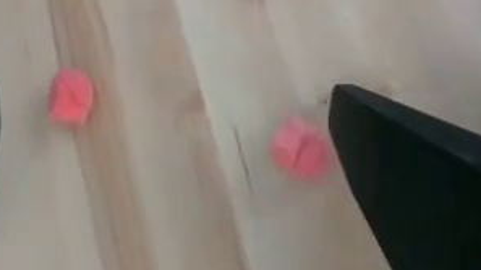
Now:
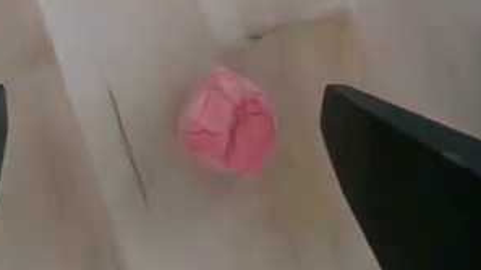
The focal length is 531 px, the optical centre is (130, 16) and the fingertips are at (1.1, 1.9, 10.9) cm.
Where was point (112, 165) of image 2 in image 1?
[233, 167]
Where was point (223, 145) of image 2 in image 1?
[293, 157]
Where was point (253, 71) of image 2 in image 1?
[318, 120]
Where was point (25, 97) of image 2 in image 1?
[186, 126]
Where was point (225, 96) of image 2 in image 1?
[296, 130]
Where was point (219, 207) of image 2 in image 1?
[295, 199]
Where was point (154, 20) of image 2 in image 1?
[262, 87]
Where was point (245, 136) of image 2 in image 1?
[307, 153]
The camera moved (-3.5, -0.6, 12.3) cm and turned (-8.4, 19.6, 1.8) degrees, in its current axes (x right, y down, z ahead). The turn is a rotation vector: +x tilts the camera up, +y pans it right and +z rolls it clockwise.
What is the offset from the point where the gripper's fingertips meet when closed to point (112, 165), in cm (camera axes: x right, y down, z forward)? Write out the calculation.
Same point in image 1: (233, 167)
Lens distortion: small
Corrected for the turn = (233, 167) rotated by (8.4, -19.6, -1.8) degrees = (52, 84)
Disparity in y = 84 - 165 = -81 px
Pixels from centre = 84 - 16 = 68 px
Depth = (focal length * move down - pixels from centre * move ahead) / disparity = (531 * (-0.6) - 68 * 12.3) / (-81) = (-318.6 - 836.4) / (-81) = -1155 / (-81) = 14.3 cm
Right of the camera = (x - centre x) * depth / focal length = (112 - 130) * 14.3 / 531 = -0.5 cm
Down from the camera = (y - centre y) * depth / focal length = (165 - 16) * 14.3 / 531 = 4.0 cm
From the fingertips = (right, down, depth) - fingertips = (-0.5, 4.0, 14.3) - (1.1, 1.9, 10.9) = (-1.6, 2.1, 3.4) cm
Between the fingers? no
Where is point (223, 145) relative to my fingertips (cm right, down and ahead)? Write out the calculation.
Same point in image 1: (293, 157)
Lens distortion: small
Corrected for the turn = (293, 157) rotated by (8.4, -19.6, -1.8) degrees = (107, 69)
Disparity in x = 107 - 223 = -116 px
Pixels from centre = 107 - 130 = -23 px
Depth = (focal length * move right - pixels from centre * move ahead) / disparity = (531 * (-3.5) - (-23) * 12.3) / (-116) = (-1858.5 - (-282.9)) / (-116) = -1575.6 / (-116) = 13.6 cm
Right of the camera = (x - centre x) * depth / focal length = (223 - 130) * 13.6 / 531 = 2.4 cm
Down from the camera = (y - centre y) * depth / focal length = (145 - 16) * 13.6 / 531 = 3.3 cm
From the fingertips = (right, down, depth) - fingertips = (2.4, 3.3, 13.6) - (1.1, 1.9, 10.9) = (1.3, 1.4, 2.7) cm
Between the fingers? no
